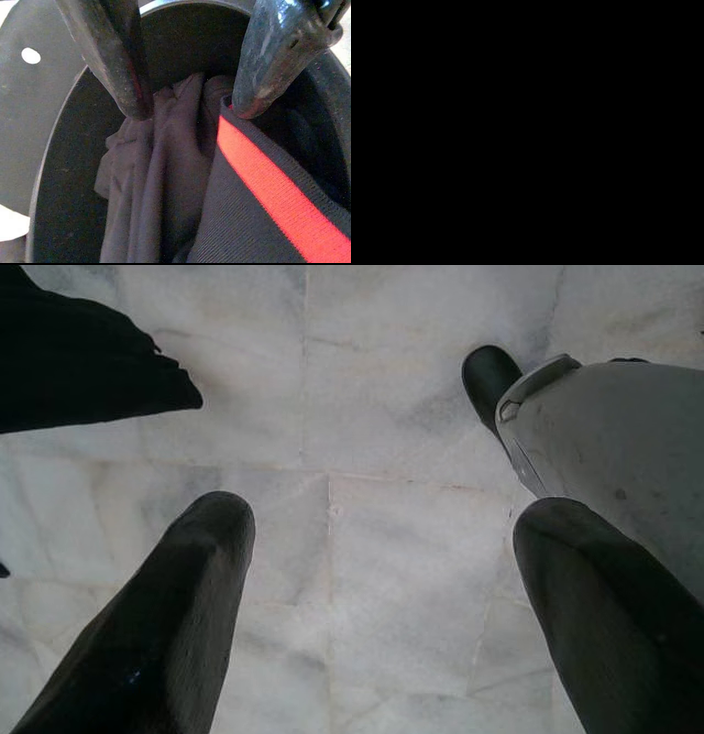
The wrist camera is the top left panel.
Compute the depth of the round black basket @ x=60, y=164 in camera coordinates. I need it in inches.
10.8 in

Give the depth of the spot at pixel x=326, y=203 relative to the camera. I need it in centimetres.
7.4 cm

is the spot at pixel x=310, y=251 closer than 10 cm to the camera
yes

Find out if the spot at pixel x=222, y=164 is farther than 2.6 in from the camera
yes

